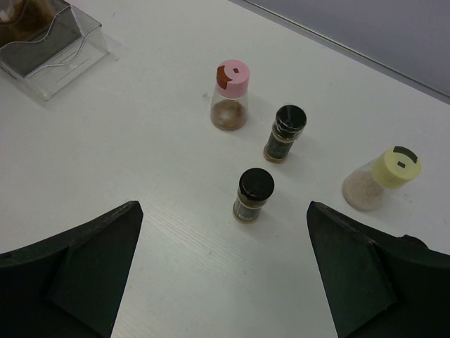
Left or right of the gripper: the pale-yellow-capped jar at (368, 186)?
Answer:
right
Estimate the left/right move needed to align the gripper with the black-capped jar at (256, 184). Measure in m. Use signs: + is left.
Answer:
-0.038
I need to know whether the pink-capped jar at (230, 98) is less than 0.1 m from the hand's fingertips. Reply YES or NO.
Answer:
NO
In the approach direction, what's the distance between the fingertips and the black-capped jar at (256, 184)? Measure in m.
Answer:
0.111
